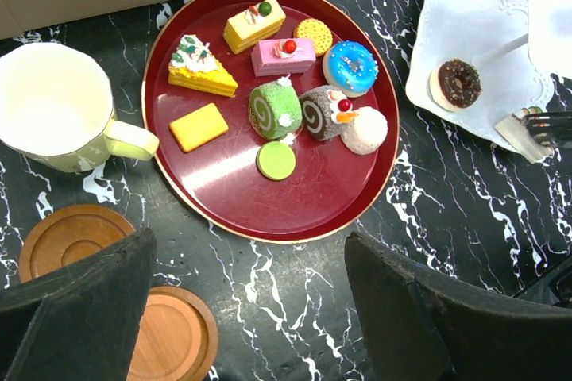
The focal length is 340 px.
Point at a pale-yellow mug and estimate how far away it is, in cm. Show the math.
Pixel: (48, 106)
Opposite edges: (19, 152), (109, 81)
Size in the image = sqrt((109 - 19)**2 + (152 - 81)**2) = 115 px
Real size ~ 7.8 cm
Depth = focal length * real size / size in the image = 340 * 7.8 / 115 = 23.1 cm
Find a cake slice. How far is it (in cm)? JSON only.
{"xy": [198, 73], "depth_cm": 34.9}
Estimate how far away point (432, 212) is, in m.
0.45
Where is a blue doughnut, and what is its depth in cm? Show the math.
Pixel: (350, 63)
Opposite edges: (327, 53), (375, 80)
Size in the image = sqrt((375 - 327)**2 + (80 - 53)**2) = 55 px
Real size ~ 6.7 cm
Depth = focal length * real size / size in the image = 340 * 6.7 / 55 = 41.4 cm
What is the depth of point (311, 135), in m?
0.41
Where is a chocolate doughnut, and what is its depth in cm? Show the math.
Pixel: (455, 89)
Opposite edges: (447, 61), (462, 108)
Size in the image = sqrt((462 - 447)**2 + (108 - 61)**2) = 49 px
Real size ~ 6.7 cm
Depth = focal length * real size / size in the image = 340 * 6.7 / 49 = 46.5 cm
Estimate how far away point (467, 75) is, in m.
0.46
